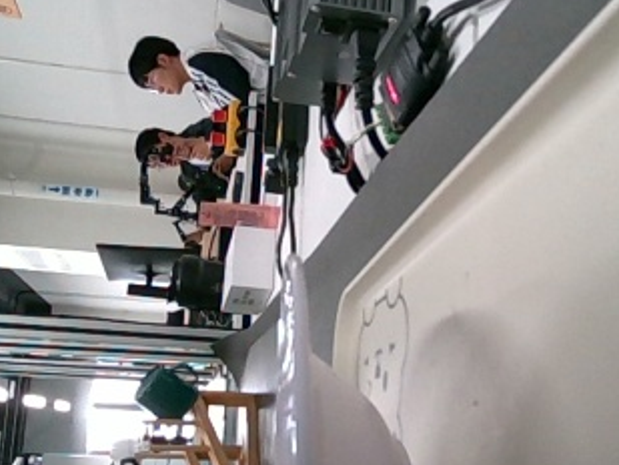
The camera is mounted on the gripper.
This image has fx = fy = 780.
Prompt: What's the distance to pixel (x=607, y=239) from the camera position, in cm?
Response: 18.5

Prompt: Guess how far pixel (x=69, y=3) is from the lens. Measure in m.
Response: 3.901

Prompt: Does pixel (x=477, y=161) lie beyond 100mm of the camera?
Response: Yes.

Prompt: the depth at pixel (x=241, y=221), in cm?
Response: 115.8

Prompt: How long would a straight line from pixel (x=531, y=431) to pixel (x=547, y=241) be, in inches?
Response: 2.2

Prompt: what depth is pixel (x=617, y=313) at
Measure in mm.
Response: 177

